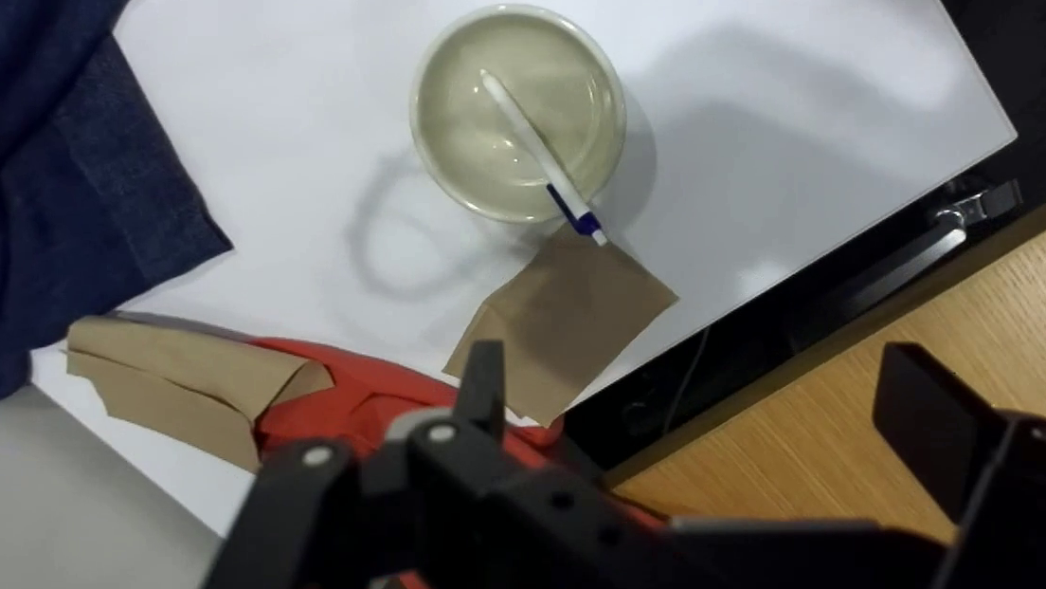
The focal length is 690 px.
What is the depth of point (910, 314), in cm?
52.2
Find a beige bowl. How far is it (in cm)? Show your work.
Location: (519, 41)
Edges: (423, 159), (611, 65)
Span in the image = √((611 - 423)² + (159 - 65)²) = 210 px
Actual span ≈ 13.1 cm
Depth = focal length × actual span / span in the image = 690 × 13.1 / 210 = 43.0 cm
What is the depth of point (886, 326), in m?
0.53
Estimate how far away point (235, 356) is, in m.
0.56
